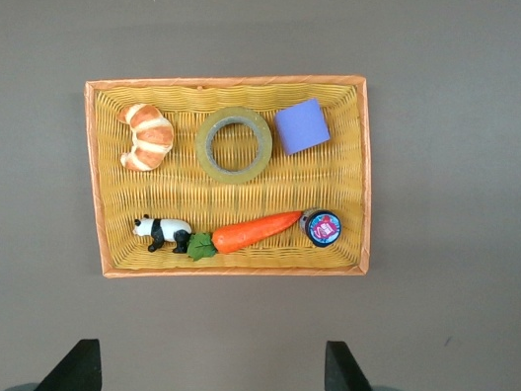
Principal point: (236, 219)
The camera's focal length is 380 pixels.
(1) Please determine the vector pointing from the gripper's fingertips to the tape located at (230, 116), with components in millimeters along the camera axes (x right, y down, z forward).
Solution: (1, -210, 383)
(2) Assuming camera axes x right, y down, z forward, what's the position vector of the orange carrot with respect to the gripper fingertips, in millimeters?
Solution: (8, -35, 422)
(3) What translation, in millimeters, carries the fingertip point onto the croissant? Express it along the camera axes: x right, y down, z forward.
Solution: (-114, -191, 389)
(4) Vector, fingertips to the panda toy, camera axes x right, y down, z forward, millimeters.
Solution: (-105, -47, 427)
